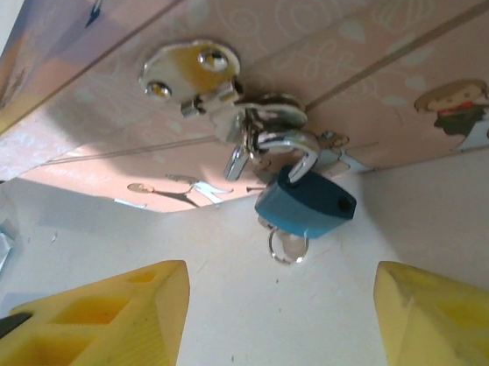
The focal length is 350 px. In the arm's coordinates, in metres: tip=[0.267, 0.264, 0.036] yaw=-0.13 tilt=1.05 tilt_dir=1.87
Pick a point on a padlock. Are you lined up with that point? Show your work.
Padlock: pixel (307, 207)
Spot straight below the gripper: (330, 285)
Gap right in the image ~ 0.008 m, after correcting for the viewing angle (in raw pixels, the point is left of the landing spot)
Gap up in the image ~ 0.019 m
Image right, in the arm's axes = (cos(yaw), sin(yaw)) = (cos(-0.13), sin(-0.13)) = (0.992, -0.130)
Image up, in the arm's axes = (-sin(yaw), cos(yaw)) = (0.130, 0.992)
Move = gap right * image right + gap up * image up = 0.008 * (0.992, -0.130) + 0.019 * (0.130, 0.992) = (0.010, 0.018) m
New position = tip + move = (0.267, 0.264) + (0.010, 0.018) = (0.277, 0.282) m
Length of the move = sqrt(0.010**2 + 0.018**2) = 0.021 m
Lined up (within 0.02 m)? 0.021 >= 0.02, so no
